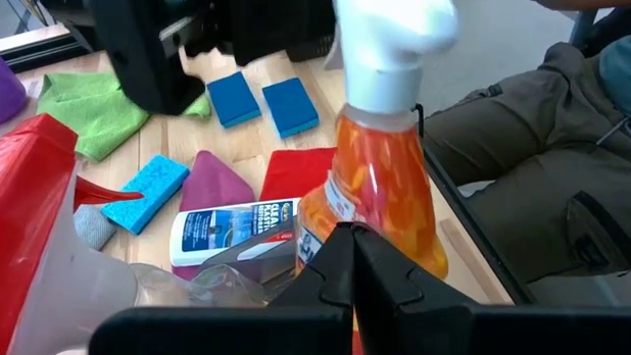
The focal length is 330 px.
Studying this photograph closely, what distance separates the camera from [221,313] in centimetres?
3.5

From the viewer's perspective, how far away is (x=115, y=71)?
137 millimetres

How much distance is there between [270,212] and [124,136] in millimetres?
301

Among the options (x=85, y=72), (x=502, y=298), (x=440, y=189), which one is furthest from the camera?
(x=85, y=72)

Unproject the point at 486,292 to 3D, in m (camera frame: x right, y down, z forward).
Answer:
(0.167, 0.112, 0.318)

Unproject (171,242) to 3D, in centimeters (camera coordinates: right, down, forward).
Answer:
(-15.6, 7.0, 35.8)

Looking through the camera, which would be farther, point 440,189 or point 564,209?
point 564,209

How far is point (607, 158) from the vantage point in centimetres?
56.7

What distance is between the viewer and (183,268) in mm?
358

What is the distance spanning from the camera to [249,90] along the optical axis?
53.2 centimetres

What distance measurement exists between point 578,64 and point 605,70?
0.050 metres

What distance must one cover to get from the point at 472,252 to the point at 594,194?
1.229ft

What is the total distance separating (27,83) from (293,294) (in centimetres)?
83.2

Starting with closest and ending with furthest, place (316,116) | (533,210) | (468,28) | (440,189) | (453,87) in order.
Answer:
(440,189), (316,116), (533,210), (453,87), (468,28)

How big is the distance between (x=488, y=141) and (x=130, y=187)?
2.102 feet

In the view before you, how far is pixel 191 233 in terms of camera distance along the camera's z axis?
36.0 cm

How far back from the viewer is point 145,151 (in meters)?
0.495

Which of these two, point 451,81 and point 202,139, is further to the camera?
point 451,81

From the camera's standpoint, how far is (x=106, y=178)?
1.551 feet

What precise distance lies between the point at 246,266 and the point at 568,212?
553 millimetres

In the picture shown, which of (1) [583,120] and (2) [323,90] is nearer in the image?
(2) [323,90]

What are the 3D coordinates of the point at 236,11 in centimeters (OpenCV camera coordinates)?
(-3.9, -8.2, 16.4)

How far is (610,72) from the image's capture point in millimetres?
619
